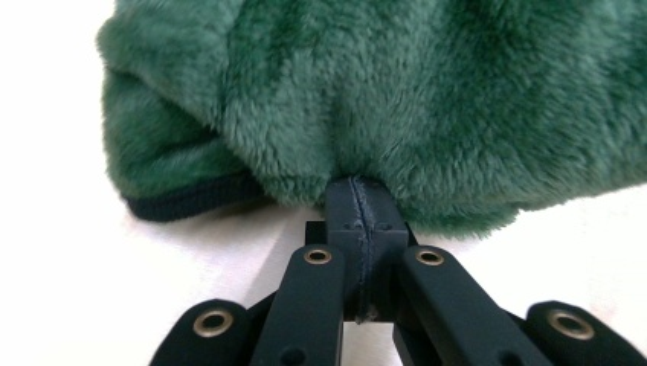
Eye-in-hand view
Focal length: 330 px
point (x=420, y=290) distance to camera ... 6.2 cm
point (x=23, y=199) camera depth ... 11.6 cm
shallower of point (x=182, y=141) and point (x=229, y=308) ... point (x=229, y=308)
point (x=229, y=308) to point (x=353, y=93) straight line ... 6.0 cm
distance from camera to point (x=353, y=93) ... 8.9 cm
Distance (point (x=23, y=229), point (x=420, y=290)) ... 13.0 cm
spatial distance point (x=182, y=141) to point (x=23, y=199) ... 6.8 cm
point (x=23, y=229) depth ... 11.2 cm
